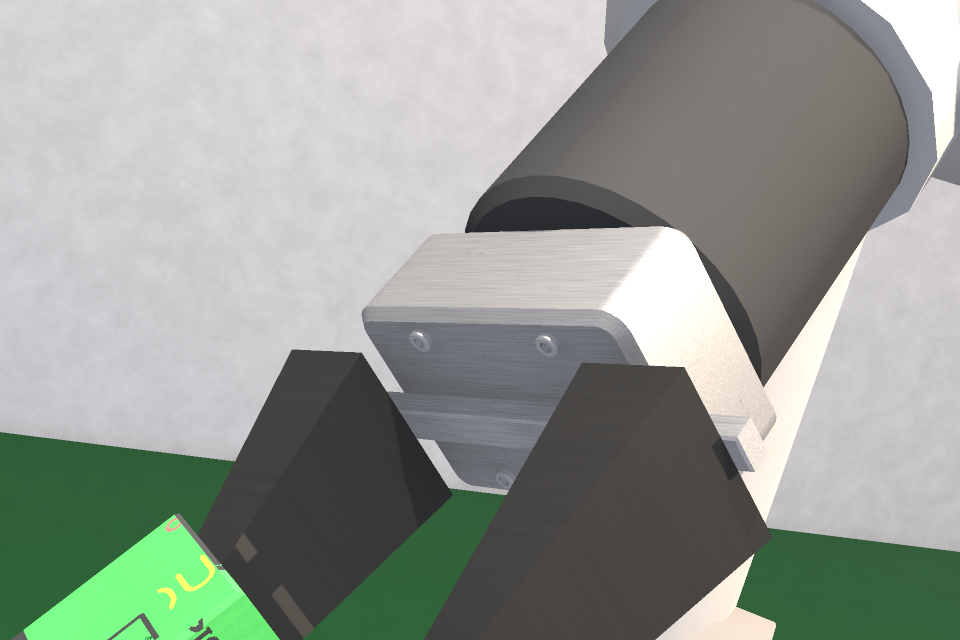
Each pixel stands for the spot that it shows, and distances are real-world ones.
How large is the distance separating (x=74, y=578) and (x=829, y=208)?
8.785ft

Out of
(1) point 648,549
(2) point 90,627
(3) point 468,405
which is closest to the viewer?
(2) point 90,627

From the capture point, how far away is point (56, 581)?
9.207 feet

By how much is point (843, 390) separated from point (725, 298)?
144.04 inches

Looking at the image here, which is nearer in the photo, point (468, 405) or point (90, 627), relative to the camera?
point (90, 627)

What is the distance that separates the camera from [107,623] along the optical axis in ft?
0.777

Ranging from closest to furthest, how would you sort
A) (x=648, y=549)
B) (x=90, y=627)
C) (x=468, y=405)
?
(x=90, y=627) < (x=648, y=549) < (x=468, y=405)

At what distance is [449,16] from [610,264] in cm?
304.7

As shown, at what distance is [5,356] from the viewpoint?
327.2cm

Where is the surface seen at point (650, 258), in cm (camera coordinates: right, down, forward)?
(3.1, -1.1, 28.6)

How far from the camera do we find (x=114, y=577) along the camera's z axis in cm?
24.6

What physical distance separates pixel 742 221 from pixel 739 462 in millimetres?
56

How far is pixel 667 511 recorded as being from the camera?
265 mm

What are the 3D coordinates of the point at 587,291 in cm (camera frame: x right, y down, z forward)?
(1.9, -0.5, 28.5)

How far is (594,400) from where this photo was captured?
269mm

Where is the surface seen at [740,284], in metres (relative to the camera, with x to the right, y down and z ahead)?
(0.050, -0.007, 0.302)

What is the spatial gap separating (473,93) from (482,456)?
3.054 meters

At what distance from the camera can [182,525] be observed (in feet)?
0.818

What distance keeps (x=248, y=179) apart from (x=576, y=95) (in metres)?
2.994

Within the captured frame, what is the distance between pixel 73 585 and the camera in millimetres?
2808

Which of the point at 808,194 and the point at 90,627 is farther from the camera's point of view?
the point at 808,194

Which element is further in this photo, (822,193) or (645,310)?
(822,193)

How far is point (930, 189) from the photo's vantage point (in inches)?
146.63
